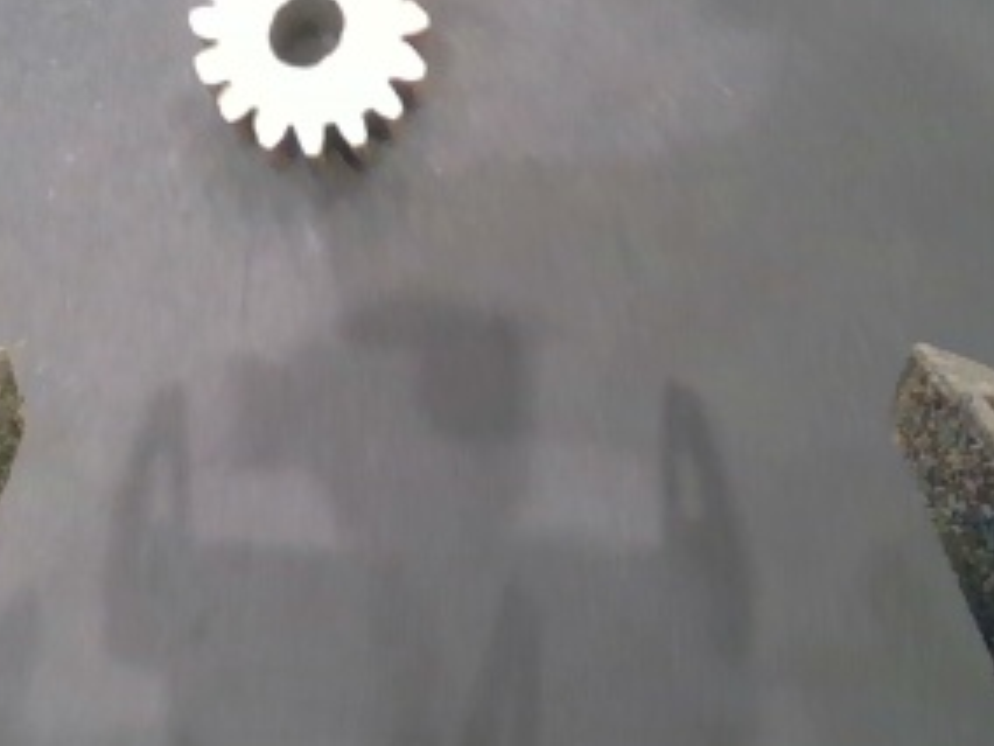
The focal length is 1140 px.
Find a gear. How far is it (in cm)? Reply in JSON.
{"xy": [309, 19], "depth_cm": 22.4}
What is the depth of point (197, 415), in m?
0.235
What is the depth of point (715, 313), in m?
0.227
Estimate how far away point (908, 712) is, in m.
0.231
